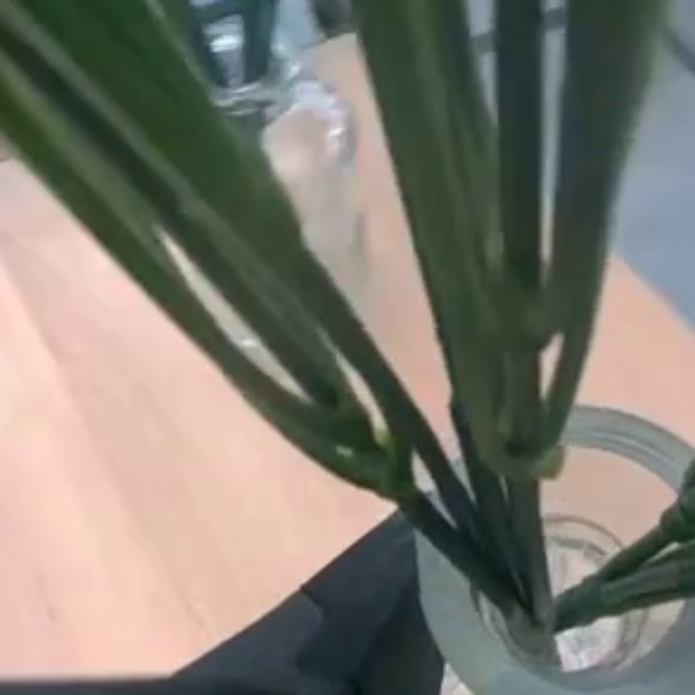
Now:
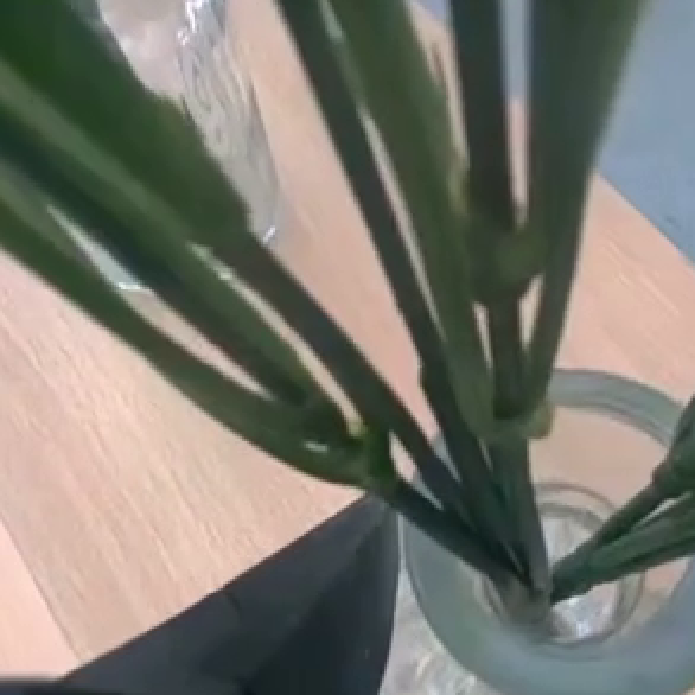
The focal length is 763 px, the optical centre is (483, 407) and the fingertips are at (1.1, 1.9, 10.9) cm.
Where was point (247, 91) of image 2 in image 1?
[361, 202]
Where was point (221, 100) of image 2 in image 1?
[341, 208]
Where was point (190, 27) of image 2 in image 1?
[328, 150]
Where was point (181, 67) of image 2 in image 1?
[318, 182]
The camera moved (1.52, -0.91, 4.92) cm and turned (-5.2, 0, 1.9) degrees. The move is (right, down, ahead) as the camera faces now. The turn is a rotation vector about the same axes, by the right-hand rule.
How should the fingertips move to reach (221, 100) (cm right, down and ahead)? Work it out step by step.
In image 1: (341, 208)
Lens distortion: small
With the camera's turn undone = (341, 208) rotated by (5.2, 0, -1.9) degrees = (329, 137)
Parallax in x = 329 − 221 = 108 px
Pixels from centre = 329 − 483 = -154 px
Depth = (focal length × move right − pixels from centre × move ahead) / parallax = (763 × 1.52 − (-154) × 4.92) / 108 = (1159.76 − (-757.68)) / 108 = 1917.44 / 108 = 17.8 cm
Right of the camera = (x − centre x) × depth / focal length = (221 − 483) × 17.8 / 763 = -6.1 cm
Down from the camera = (y − centre y) × depth / focal length = (100 − 407) × 17.8 / 763 = -7.2 cm
From the fingertips = (right, down, depth) − fingertips = (-6.1, -7.2, 17.8) − (1.1, 1.9, 10.9) = (-7.2, -9.1, 6.9) cm
Between the fingers? no
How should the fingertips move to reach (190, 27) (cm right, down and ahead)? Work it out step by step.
In image 1: (328, 150)
Lens distortion: small
With the camera's turn undone = (328, 150) rotated by (5.2, 0, -1.9) degrees = (313, 76)
Parallax in x = 313 − 190 = 123 px
Pixels from centre = 313 − 483 = -170 px
Depth = (focal length × move right − pixels from centre × move ahead) / parallax = (763 × 1.52 − (-170) × 4.92) / 123 = (1159.76 − (-836.4)) / 123 = 1996.16 / 123 = 16.2 cm
Right of the camera = (x − centre x) × depth / focal length = (190 − 483) × 16.2 / 763 = -6.2 cm
Down from the camera = (y − centre y) × depth / focal length = (27 − 407) × 16.2 / 763 = -8.1 cm
From the fingertips = (right, down, depth) − fingertips = (-6.2, -8.1, 16.2) − (1.1, 1.9, 10.9) = (-7.3, -10.0, 5.3) cm
Between the fingers? no
